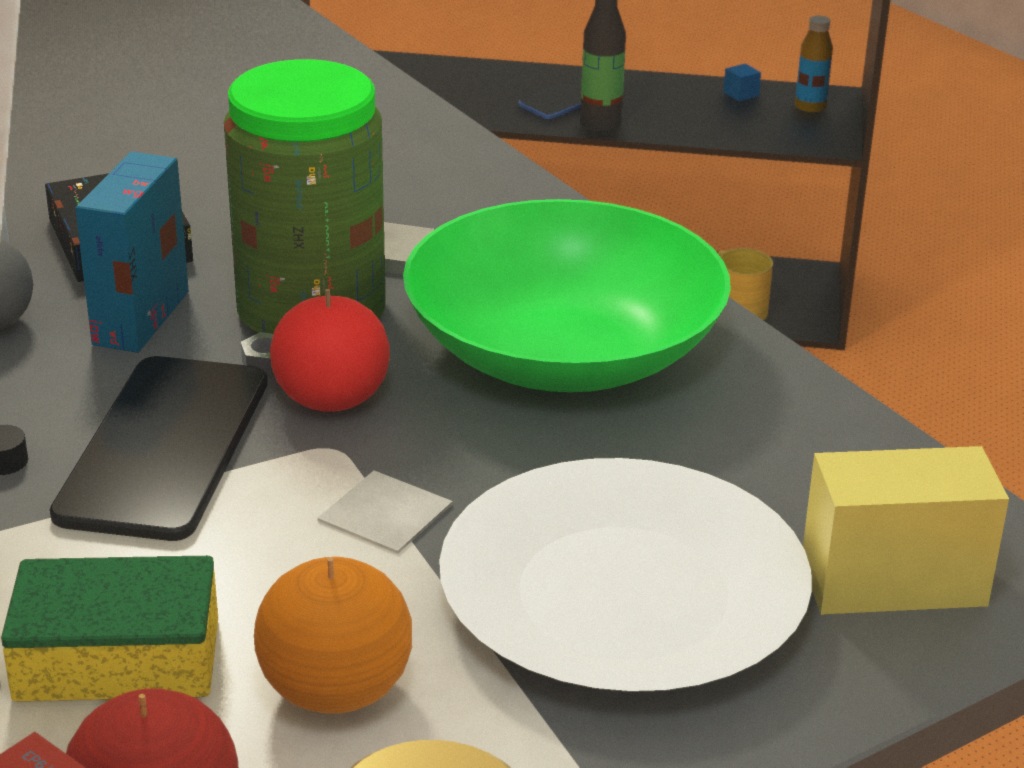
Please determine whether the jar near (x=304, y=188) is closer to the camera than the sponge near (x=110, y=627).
no
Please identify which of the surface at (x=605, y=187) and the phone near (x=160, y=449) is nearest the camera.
the phone near (x=160, y=449)
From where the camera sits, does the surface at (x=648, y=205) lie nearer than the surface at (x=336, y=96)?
no
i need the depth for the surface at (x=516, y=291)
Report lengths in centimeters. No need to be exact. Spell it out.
one hundred seventeen centimetres
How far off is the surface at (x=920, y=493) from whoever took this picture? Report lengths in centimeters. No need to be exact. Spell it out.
ninety-one centimetres
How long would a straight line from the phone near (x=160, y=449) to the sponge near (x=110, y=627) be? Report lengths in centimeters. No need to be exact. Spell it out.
eighteen centimetres
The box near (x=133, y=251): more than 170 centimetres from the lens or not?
no
